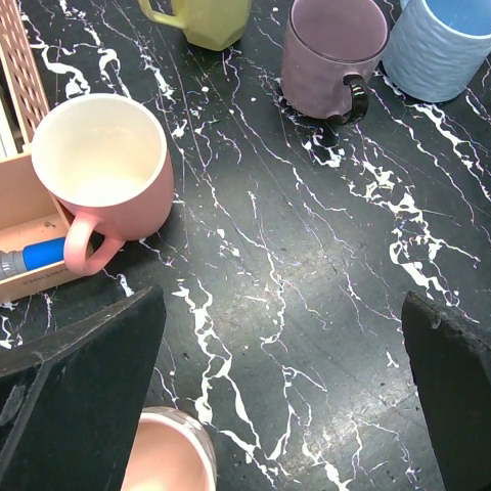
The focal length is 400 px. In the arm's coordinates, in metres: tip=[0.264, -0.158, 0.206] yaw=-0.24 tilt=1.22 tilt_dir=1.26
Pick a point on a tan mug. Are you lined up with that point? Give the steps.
Tan mug: at (213, 25)
Where the gripper would land if lowered vertically: (245, 349)
Gap right in the image ≈ -0.044 m
Gap up in the image ≈ 0.290 m
Image right, in the arm's axes = (cos(yaw), sin(yaw)) = (cos(-0.24), sin(-0.24)) = (0.971, -0.238)
Image up, in the arm's axes = (-sin(yaw), cos(yaw)) = (0.238, 0.971)
Move = gap right · image right + gap up · image up = -0.044 · (0.971, -0.238) + 0.290 · (0.238, 0.971) = (0.026, 0.292) m
New position = tip + move = (0.264, -0.158) + (0.026, 0.292) = (0.290, 0.134) m
Length of the move = √(0.026² + 0.292²) = 0.293 m
Lined up (within 0.02 m)? 0.293 ≥ 0.02, so no
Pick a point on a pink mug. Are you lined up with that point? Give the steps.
Pink mug: at (101, 159)
Where the gripper would land if lowered vertically: (245, 349)
Gap right in the image ≈ -0.116 m
Gap up in the image ≈ 0.131 m
Image right, in the arm's axes = (cos(yaw), sin(yaw)) = (cos(-0.24), sin(-0.24)) = (0.971, -0.238)
Image up, in the arm's axes = (-sin(yaw), cos(yaw)) = (0.238, 0.971)
Move = gap right · image right + gap up · image up = -0.116 · (0.971, -0.238) + 0.131 · (0.238, 0.971) = (-0.081, 0.155) m
New position = tip + move = (0.264, -0.158) + (-0.081, 0.155) = (0.183, -0.003) m
Length of the move = √((-0.081)² + 0.155²) = 0.175 m
Lined up (within 0.02 m)? 0.175 ≥ 0.02, so no
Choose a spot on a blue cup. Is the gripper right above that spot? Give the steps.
Blue cup: at (442, 40)
Where the gripper would land if lowered vertically: (245, 349)
Gap right in the image ≈ 0.164 m
Gap up in the image ≈ 0.271 m
Image right, in the arm's axes = (cos(yaw), sin(yaw)) = (cos(-0.24), sin(-0.24)) = (0.971, -0.238)
Image up, in the arm's axes = (-sin(yaw), cos(yaw)) = (0.238, 0.971)
Move = gap right · image right + gap up · image up = 0.164 · (0.971, -0.238) + 0.271 · (0.238, 0.971) = (0.224, 0.224) m
New position = tip + move = (0.264, -0.158) + (0.224, 0.224) = (0.488, 0.066) m
Length of the move = √(0.224² + 0.224²) = 0.317 m
Lined up (within 0.02 m)? 0.317 ≥ 0.02, so no
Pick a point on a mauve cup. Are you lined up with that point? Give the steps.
Mauve cup: at (336, 38)
Where the gripper would land if lowered vertically: (245, 349)
Gap right in the image ≈ 0.073 m
Gap up in the image ≈ 0.288 m
Image right, in the arm's axes = (cos(yaw), sin(yaw)) = (cos(-0.24), sin(-0.24)) = (0.971, -0.238)
Image up, in the arm's axes = (-sin(yaw), cos(yaw)) = (0.238, 0.971)
Move = gap right · image right + gap up · image up = 0.073 · (0.971, -0.238) + 0.288 · (0.238, 0.971) = (0.139, 0.262) m
New position = tip + move = (0.264, -0.158) + (0.139, 0.262) = (0.403, 0.104) m
Length of the move = √(0.139² + 0.262²) = 0.297 m
Lined up (within 0.02 m)? 0.297 ≥ 0.02, so no
